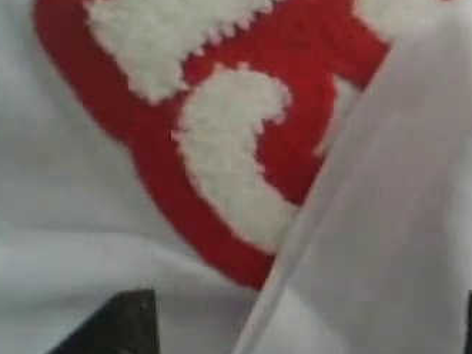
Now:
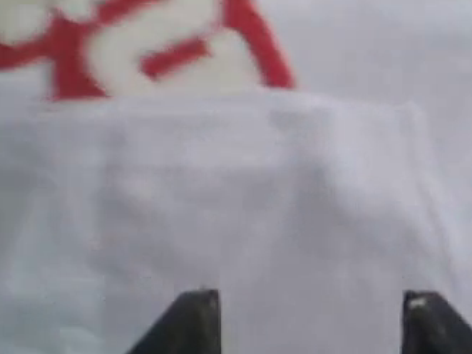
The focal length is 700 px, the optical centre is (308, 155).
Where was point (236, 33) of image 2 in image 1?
out of view
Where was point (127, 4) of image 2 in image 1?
out of view
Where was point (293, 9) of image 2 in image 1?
out of view
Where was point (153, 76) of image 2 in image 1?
out of view
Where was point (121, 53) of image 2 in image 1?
out of view
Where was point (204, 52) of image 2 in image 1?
out of view
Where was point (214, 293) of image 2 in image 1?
on the gripper
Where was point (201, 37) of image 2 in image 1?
out of view
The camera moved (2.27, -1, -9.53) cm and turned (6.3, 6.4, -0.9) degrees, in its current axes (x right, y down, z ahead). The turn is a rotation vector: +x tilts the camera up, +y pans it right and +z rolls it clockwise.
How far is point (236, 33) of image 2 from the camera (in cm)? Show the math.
In image 1: out of view, so can't triangulate
Estimated depth ≈ 27.3 cm
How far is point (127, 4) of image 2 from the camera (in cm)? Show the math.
In image 1: out of view, so can't triangulate
Estimated depth ≈ 27.0 cm
